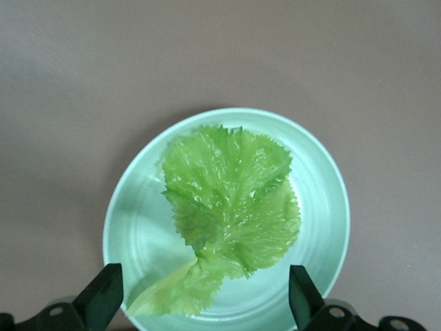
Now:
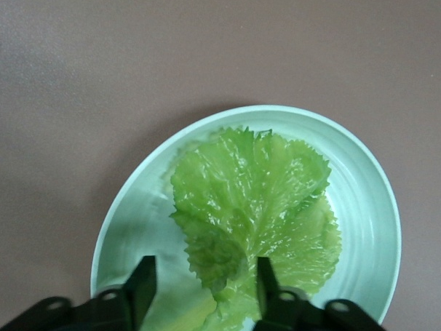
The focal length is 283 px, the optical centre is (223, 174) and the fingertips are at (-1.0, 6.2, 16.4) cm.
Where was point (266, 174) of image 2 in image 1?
[239, 162]
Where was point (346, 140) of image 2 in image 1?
[302, 135]
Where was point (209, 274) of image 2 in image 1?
[190, 235]
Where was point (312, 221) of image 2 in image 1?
[277, 199]
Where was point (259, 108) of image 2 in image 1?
[230, 110]
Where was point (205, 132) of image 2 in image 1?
[188, 129]
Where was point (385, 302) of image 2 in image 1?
[338, 264]
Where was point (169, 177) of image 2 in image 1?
[161, 164]
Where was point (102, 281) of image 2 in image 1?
[111, 243]
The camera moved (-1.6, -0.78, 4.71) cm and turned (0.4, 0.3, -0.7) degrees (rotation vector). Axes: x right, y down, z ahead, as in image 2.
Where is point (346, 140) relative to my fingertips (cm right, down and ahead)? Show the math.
Same point in image 1: (302, 135)
Lens distortion: small
Without the rotation = (302, 135) rotated by (-0.4, -0.3, 0.7) degrees = (301, 138)
Shift in x = 301 - 346 = -45 px
Pixels from centre = 301 - 223 = 78 px
Depth = (focal length · move right - pixels from centre · move ahead) / shift = (283 · (-1.6) - 78 · 4.71) / (-45) = (-452.8 - 367.38) / (-45) = -820.18 / (-45) = 18.2 cm
Right of the camera = (x - centre x) · depth / focal length = (346 - 223) · 18.2 / 283 = 7.9 cm
Down from the camera = (y - centre y) · depth / focal length = (140 - 174) · 18.2 / 283 = -2.2 cm
Offset = (right, down, depth) - fingertips = (7.9, -2.2, 18.2) - (-1.0, 6.2, 16.4) = (8.9, -8.4, 1.8) cm
Is that point where the fingertips would close? no
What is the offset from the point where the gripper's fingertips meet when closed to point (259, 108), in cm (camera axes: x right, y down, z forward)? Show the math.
Same point in image 1: (230, 110)
Lens distortion: small
Without the rotation = (230, 110) rotated by (-0.4, -0.3, 0.7) degrees = (229, 112)
Shift in x = 229 - 259 = -30 px
Pixels from centre = 229 - 223 = 6 px
Depth = (focal length · move right - pixels from centre · move ahead) / shift = (283 · (-1.6) - 6 · 4.71) / (-30) = (-452.8 - 28.26) / (-30) = -481.06 / (-30) = 16.0 cm
Right of the camera = (x - centre x) · depth / focal length = (259 - 223) · 16.0 / 283 = 2.0 cm
Down from the camera = (y - centre y) · depth / focal length = (108 - 174) · 16.0 / 283 = -3.7 cm
Offset = (right, down, depth) - fingertips = (2.0, -3.7, 16.0) - (-1.0, 6.2, 16.4) = (3.0, -9.9, -0.4) cm
Is that point where the fingertips would close? no
